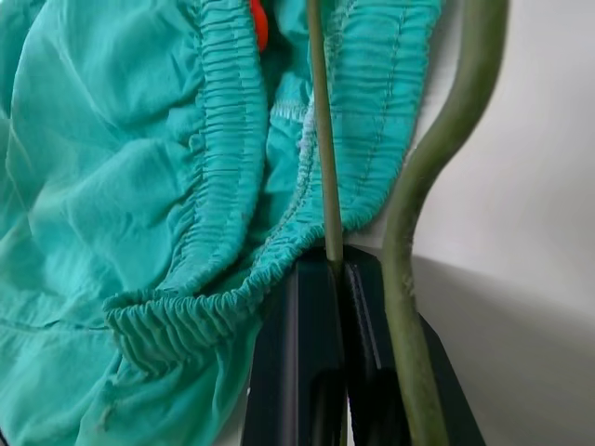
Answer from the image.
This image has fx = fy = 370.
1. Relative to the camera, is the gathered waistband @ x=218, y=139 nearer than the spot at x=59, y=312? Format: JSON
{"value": true}
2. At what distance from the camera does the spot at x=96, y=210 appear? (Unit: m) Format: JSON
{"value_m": 0.126}
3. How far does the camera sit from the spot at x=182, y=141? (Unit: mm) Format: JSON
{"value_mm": 118}
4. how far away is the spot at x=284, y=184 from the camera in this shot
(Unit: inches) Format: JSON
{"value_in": 4.1}
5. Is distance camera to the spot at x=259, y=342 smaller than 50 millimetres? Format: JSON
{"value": false}
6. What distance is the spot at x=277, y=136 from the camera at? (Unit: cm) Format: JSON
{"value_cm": 10.4}
